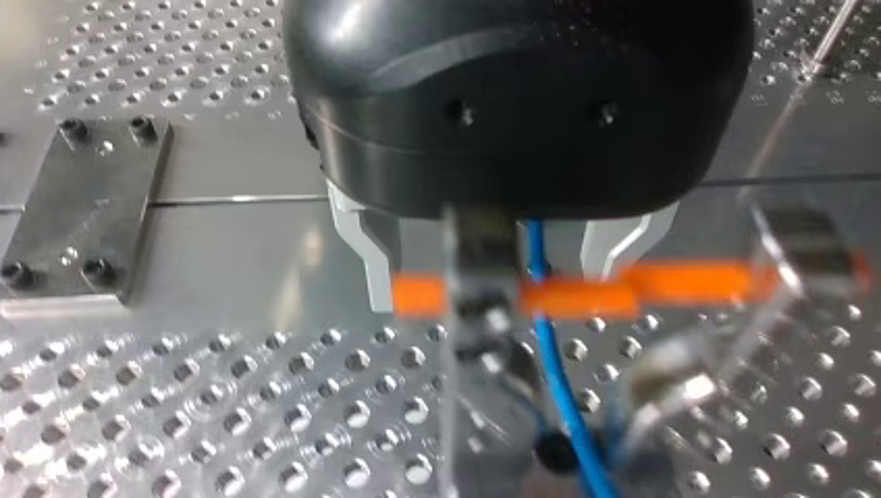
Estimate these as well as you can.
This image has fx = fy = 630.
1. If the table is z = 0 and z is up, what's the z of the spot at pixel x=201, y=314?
About 0 cm.
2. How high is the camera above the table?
About 21 cm.
